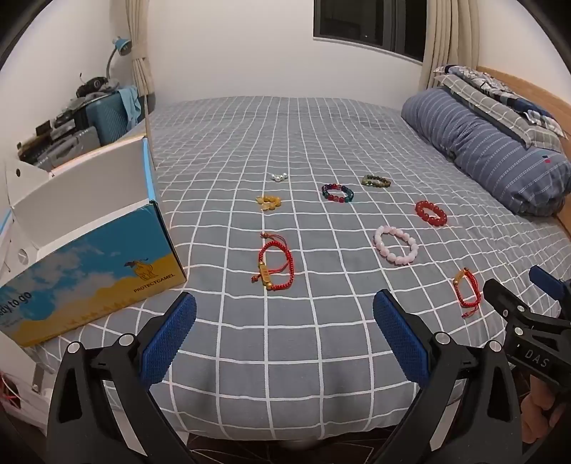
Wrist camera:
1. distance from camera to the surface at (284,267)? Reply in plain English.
The depth of the surface at (284,267) is 259 millimeters.
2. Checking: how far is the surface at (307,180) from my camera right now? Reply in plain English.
The surface at (307,180) is at a depth of 425 millimeters.
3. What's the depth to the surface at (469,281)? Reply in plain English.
The surface at (469,281) sits 236 millimeters from the camera.
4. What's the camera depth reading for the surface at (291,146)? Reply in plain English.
The camera sees the surface at (291,146) at a depth of 597 millimeters.
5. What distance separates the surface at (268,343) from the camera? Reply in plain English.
The surface at (268,343) is at a depth of 186 millimeters.
